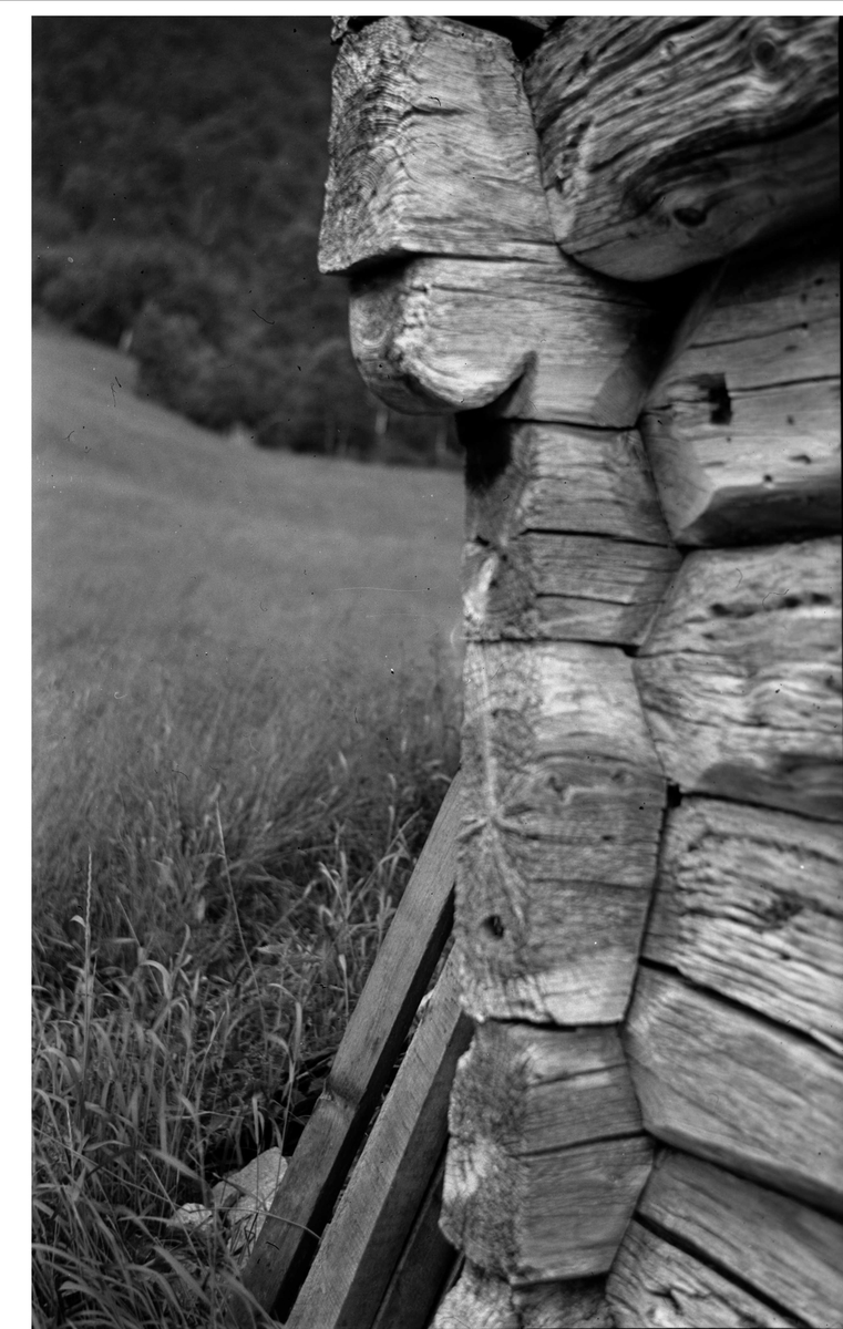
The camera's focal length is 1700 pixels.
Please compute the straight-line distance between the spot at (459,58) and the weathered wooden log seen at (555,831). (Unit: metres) 0.58 metres
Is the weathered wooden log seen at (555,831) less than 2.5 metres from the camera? Yes
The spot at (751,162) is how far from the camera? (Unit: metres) 1.16 metres
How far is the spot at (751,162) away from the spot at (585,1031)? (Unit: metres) 0.64 metres
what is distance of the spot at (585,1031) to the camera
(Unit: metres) 1.28 metres
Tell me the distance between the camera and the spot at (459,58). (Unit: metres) 1.28 metres
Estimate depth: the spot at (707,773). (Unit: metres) 1.23 metres
